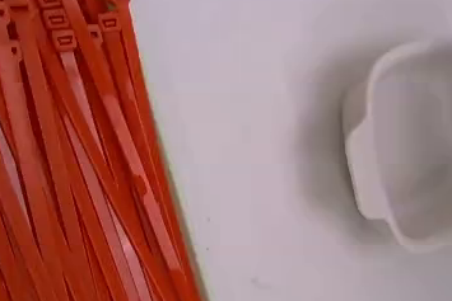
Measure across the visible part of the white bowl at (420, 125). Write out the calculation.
True size ≈ 14.6 cm
Edges: (417, 43), (432, 247)
Apparent size = √((432 − 417)² + (247 − 43)²) = 205 px
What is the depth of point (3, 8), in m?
0.186
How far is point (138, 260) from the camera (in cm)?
23.2
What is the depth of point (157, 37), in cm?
25.2
